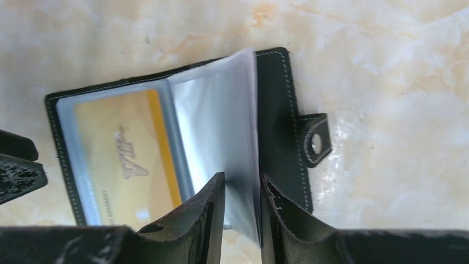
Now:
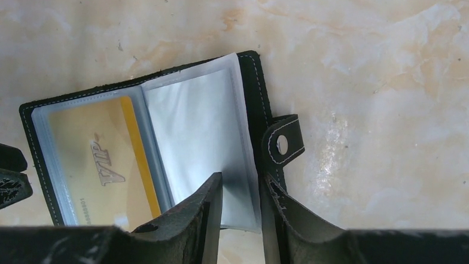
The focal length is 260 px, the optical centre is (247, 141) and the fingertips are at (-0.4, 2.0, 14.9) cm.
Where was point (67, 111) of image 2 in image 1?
[93, 103]
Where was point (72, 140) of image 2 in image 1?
[96, 132]
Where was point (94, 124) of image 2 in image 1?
[119, 117]
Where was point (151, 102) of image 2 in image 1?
[177, 96]
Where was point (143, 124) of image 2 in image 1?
[169, 117]
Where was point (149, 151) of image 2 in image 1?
[173, 145]
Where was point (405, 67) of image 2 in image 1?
[435, 68]
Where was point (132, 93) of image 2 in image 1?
[158, 87]
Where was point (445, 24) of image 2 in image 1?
out of view
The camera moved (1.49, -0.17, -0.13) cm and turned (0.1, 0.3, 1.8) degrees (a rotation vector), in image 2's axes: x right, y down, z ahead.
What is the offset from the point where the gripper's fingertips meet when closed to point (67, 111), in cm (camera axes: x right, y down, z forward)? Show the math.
Same point in image 1: (93, 103)
Lens distortion: small
Without the rotation = (93, 103) rotated by (-0.1, -0.3, -1.8) degrees = (90, 108)
Disparity in x = 90 - 67 = 23 px
Pixels from centre = 90 - 247 = -157 px
Depth = (focal length × move right - pixels from centre × move ahead) / disparity = (260 × 1.49 - (-157) × (-0.13)) / 23 = (387.4 - 20.41) / 23 = 366.99 / 23 = 16.0 cm
Right of the camera = (x - centre x) × depth / focal length = (67 - 247) × 16.0 / 260 = -11.1 cm
Down from the camera = (y - centre y) × depth / focal length = (111 - 141) × 16.0 / 260 = -1.8 cm
Offset = (right, down, depth) - fingertips = (-11.1, -1.8, 16.0) - (-0.4, 2.0, 14.9) = (-10.7, -3.8, 1.1) cm
Between the fingers? no
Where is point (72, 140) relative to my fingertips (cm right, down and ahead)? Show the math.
Same point in image 1: (96, 132)
Lens distortion: small
Without the rotation = (96, 132) rotated by (-0.1, -0.3, -1.8) degrees = (94, 137)
Disparity in x = 94 - 72 = 22 px
Pixels from centre = 94 - 247 = -153 px
Depth = (focal length × move right - pixels from centre × move ahead) / disparity = (260 × 1.49 - (-153) × (-0.13)) / 22 = (387.4 - 19.89) / 22 = 367.51 / 22 = 16.7 cm
Right of the camera ≈ -11.5 cm
Down from the camera ≈ -0.1 cm
Offset = (right, down, depth) - fingertips = (-11.5, -0.1, 16.7) - (-0.4, 2.0, 14.9) = (-11.1, -2.1, 1.8) cm
Between the fingers? no
